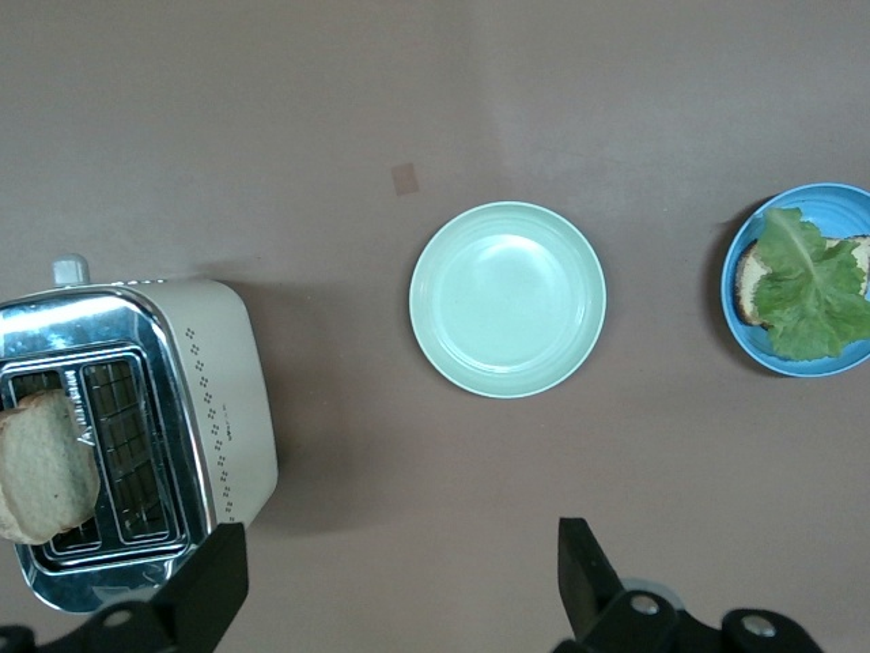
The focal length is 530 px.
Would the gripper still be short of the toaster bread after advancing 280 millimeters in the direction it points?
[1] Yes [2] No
2

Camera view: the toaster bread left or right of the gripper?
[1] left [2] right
1

